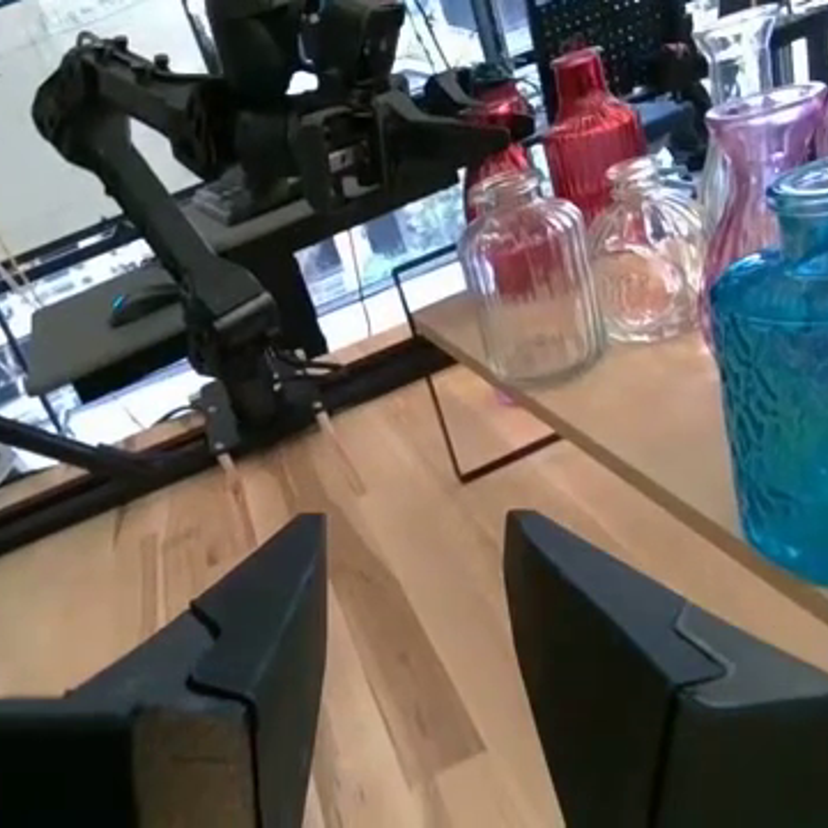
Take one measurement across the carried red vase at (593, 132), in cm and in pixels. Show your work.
True span ~ 5.5 cm
Edge pixels: (543, 144), (637, 123)
Span in pixels = sqrt((637 - 543)**2 + (144 - 123)**2) = 96 px
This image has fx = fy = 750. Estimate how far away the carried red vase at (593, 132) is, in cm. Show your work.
Distance from the camera = focal length * true span / span in pixels = 750 * 5.5 / 96 = 43.0 cm
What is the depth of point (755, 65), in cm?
34.7
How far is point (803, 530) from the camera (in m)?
0.209
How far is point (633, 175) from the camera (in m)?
0.365
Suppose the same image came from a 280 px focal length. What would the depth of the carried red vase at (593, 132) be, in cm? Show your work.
Distance from the camera = focal length * true span / span in pixels = 280 * 5.5 / 96 = 16.0 cm
